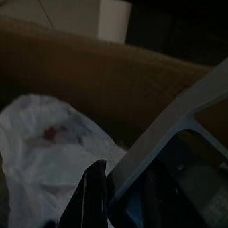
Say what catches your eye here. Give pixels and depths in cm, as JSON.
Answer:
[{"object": "bag", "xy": [44, 143], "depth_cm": 26.8}]

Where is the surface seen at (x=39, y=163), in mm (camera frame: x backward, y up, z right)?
(-250, -46, -69)

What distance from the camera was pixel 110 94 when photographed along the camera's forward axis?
0.334 meters

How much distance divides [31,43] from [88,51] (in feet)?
0.206

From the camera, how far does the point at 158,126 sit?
9.9 centimetres

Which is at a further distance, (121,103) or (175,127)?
(121,103)

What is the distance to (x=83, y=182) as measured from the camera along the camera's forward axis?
93 millimetres

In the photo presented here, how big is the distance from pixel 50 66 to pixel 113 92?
8.0 centimetres

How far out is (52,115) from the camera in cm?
28.9

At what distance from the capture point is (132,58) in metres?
0.292

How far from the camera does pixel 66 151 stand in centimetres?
27.0

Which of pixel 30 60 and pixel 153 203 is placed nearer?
pixel 153 203

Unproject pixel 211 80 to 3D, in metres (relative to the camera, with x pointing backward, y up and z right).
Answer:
(-0.095, 0.011, 0.033)

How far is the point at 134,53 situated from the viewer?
0.958ft

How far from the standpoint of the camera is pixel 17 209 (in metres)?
0.256

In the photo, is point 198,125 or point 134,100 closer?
point 198,125

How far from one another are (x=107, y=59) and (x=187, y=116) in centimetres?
21.4

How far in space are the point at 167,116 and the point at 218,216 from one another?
0.137 ft
